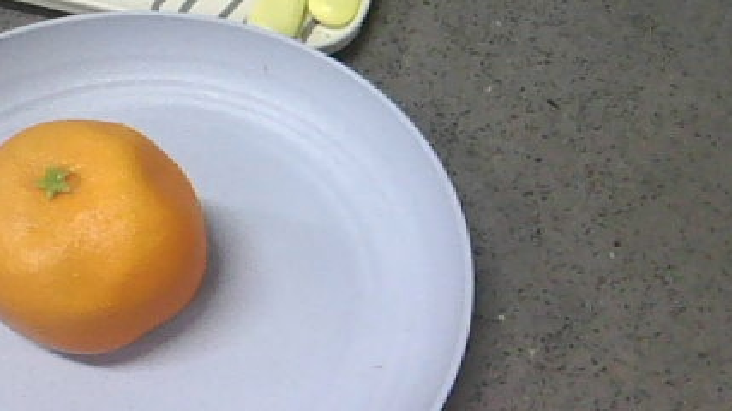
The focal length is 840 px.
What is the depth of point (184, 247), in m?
0.261
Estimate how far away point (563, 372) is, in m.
0.297
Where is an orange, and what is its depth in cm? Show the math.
Position in the image: (83, 230)
Endpoints: (14, 135), (146, 331)
Size in pixels = sqrt((146 - 14)^2 + (331 - 135)^2) = 236 px
True size: about 7.2 cm
Distance from the camera = focal length * true size / size in pixels = 840 * 7.2 / 236 = 25.6 cm
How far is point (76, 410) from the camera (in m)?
0.278
